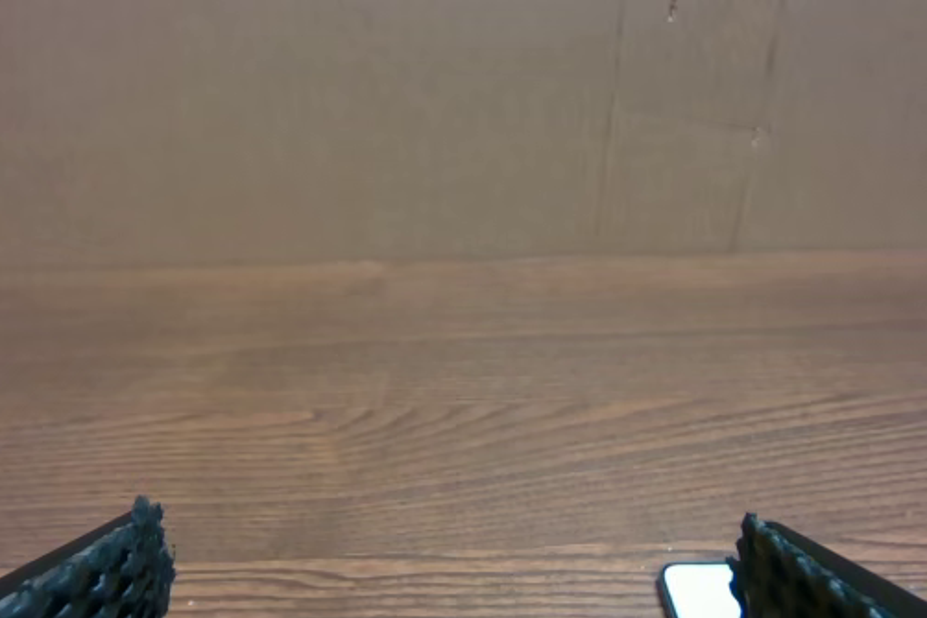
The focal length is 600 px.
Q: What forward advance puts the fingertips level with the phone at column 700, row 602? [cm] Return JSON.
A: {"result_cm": 11.6}
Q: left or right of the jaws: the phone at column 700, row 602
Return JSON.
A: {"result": "right"}
